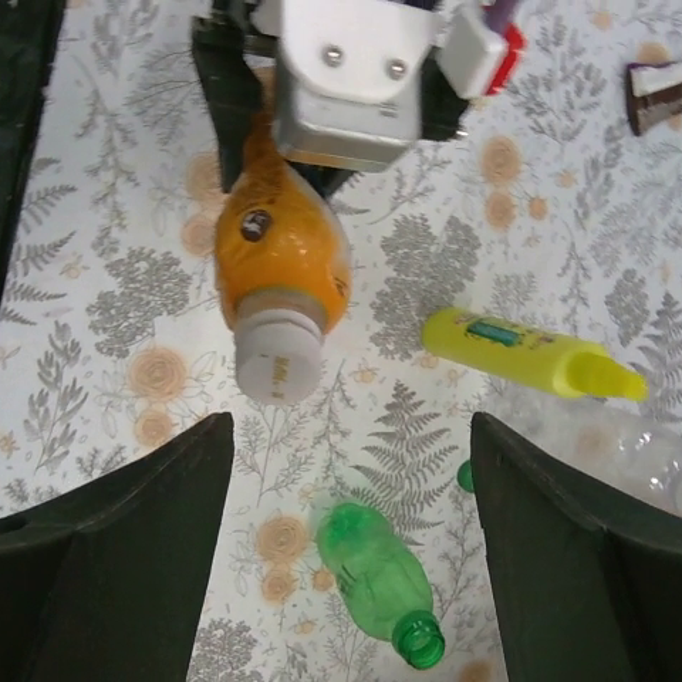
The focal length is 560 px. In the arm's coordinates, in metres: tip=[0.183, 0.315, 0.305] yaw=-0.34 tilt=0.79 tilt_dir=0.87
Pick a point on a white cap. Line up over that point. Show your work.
White cap: at (279, 341)
Spot straight below the gripper: (305, 385)
Gap right in the picture ≈ -0.010 m
Gap up in the picture ≈ 0.017 m
Picture right, in the arm's axes = (cos(yaw), sin(yaw)) = (cos(-0.34), sin(-0.34)) = (0.943, -0.333)
Picture up, in the arm's axes = (-sin(yaw), cos(yaw)) = (0.333, 0.943)
Move = gap right * picture right + gap up * picture up = -0.010 * (0.943, -0.333) + 0.017 * (0.333, 0.943) = (-0.004, 0.019) m
Goal = tip + move = (0.183, 0.315) + (-0.004, 0.019) = (0.179, 0.334) m
Length of the move = sqrt((-0.004)^2 + 0.019^2) = 0.019 m
Lined up to begin with (within 0.02 m)? 0.019 < 0.02, so yes
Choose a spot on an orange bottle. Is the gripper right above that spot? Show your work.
Orange bottle: at (283, 252)
Spot straight below the gripper: (305, 385)
Gap right in the picture ≈ -0.003 m
Gap up in the picture ≈ 0.045 m
Picture right, in the arm's axes = (cos(yaw), sin(yaw)) = (cos(-0.34), sin(-0.34)) = (0.943, -0.333)
Picture up, in the arm's axes = (-sin(yaw), cos(yaw)) = (0.333, 0.943)
Move = gap right * picture right + gap up * picture up = -0.003 * (0.943, -0.333) + 0.045 * (0.333, 0.943) = (0.012, 0.043) m
Goal = tip + move = (0.183, 0.315) + (0.012, 0.043) = (0.195, 0.358) m
Length of the move = sqrt(0.012^2 + 0.043^2) = 0.045 m
Lined up (within 0.02 m)? 0.045 >= 0.02, so no
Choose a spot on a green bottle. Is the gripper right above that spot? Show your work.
Green bottle: at (387, 593)
Spot straight below the gripper: (305, 385)
Gap right in the picture ≈ 0.089 m
Gap up in the picture ≈ -0.174 m
Picture right, in the arm's axes = (cos(yaw), sin(yaw)) = (cos(-0.34), sin(-0.34)) = (0.943, -0.333)
Picture up, in the arm's axes = (-sin(yaw), cos(yaw)) = (0.333, 0.943)
Move = gap right * picture right + gap up * picture up = 0.089 * (0.943, -0.333) + (-0.174) * (0.333, 0.943) = (0.026, -0.194) m
Goal = tip + move = (0.183, 0.315) + (0.026, -0.194) = (0.209, 0.121) m
Length of the move = sqrt(0.026^2 + (-0.194)^2) = 0.196 m
Lined up (within 0.02 m)? 0.196 >= 0.02, so no
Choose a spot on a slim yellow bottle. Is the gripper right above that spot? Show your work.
Slim yellow bottle: at (563, 365)
Spot straight below the gripper: (305, 385)
Gap right in the picture ≈ 0.173 m
Gap up in the picture ≈ -0.015 m (as if seen from straight overhead; perspective puts the point's pixel above the landing spot)
Picture right, in the arm's axes = (cos(yaw), sin(yaw)) = (cos(-0.34), sin(-0.34)) = (0.943, -0.333)
Picture up, in the arm's axes = (-sin(yaw), cos(yaw)) = (0.333, 0.943)
Move = gap right * picture right + gap up * picture up = 0.173 * (0.943, -0.333) + (-0.015) * (0.333, 0.943) = (0.158, -0.072) m
Goal = tip + move = (0.183, 0.315) + (0.158, -0.072) = (0.341, 0.243) m
Length of the move = sqrt(0.158^2 + (-0.072)^2) = 0.174 m
Lined up (within 0.02 m)? 0.174 >= 0.02, so no
